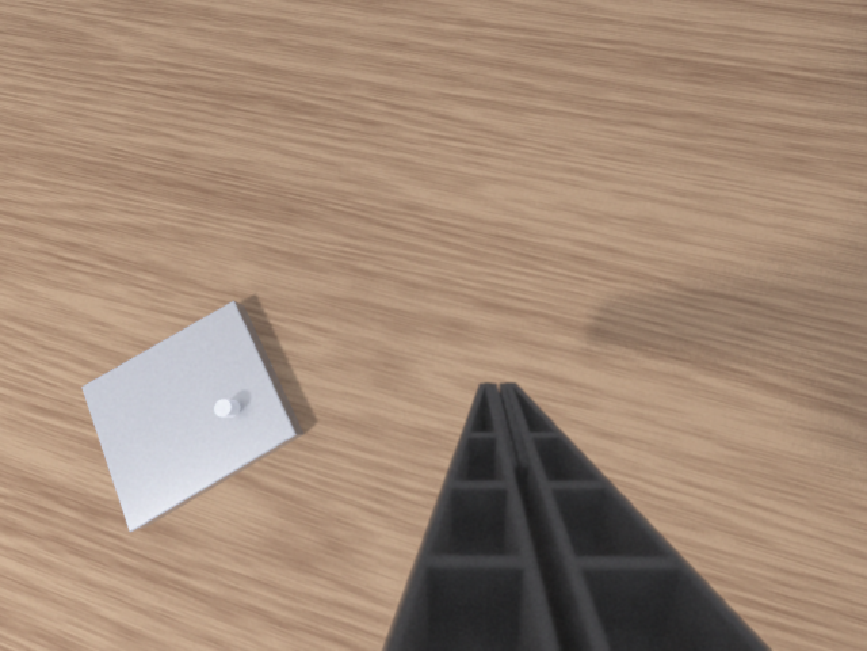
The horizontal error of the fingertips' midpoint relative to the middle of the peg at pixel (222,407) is 0.10m.
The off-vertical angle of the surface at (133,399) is 90 degrees.
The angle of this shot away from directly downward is 14 degrees.
